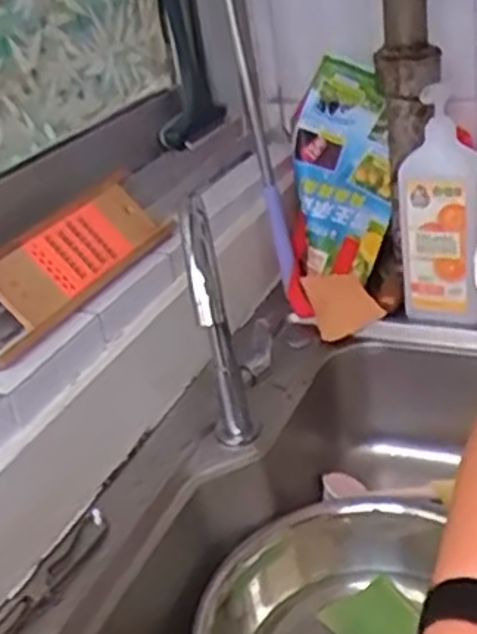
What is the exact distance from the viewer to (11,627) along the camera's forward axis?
763mm

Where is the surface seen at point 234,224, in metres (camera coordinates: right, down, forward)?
(-0.004, -0.126, 1.170)

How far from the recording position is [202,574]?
3.087ft

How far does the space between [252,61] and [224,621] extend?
80.6cm

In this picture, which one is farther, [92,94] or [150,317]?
[92,94]

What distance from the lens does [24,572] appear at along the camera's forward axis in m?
0.807

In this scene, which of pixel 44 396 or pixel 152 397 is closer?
pixel 44 396

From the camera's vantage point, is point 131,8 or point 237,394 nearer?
point 237,394

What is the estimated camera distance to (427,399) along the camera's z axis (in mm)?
1134

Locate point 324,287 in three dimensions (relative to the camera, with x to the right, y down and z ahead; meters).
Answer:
(0.120, -0.041, 1.190)

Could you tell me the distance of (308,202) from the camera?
1213 millimetres

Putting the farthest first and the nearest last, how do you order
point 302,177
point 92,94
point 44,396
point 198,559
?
point 302,177 → point 92,94 → point 198,559 → point 44,396

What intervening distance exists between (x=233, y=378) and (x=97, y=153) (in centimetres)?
36.3

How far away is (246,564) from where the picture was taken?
0.950 m

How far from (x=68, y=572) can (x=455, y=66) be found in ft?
2.599

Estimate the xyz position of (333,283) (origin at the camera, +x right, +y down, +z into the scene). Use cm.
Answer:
(13.3, -4.7, 119.6)

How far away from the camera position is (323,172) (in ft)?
3.962

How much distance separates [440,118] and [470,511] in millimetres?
688

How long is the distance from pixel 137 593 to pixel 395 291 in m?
0.520

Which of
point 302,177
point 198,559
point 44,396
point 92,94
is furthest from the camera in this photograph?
point 302,177

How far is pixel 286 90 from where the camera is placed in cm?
136.0

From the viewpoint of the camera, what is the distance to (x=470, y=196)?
3.304ft

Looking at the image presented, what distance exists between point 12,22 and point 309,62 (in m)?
0.572
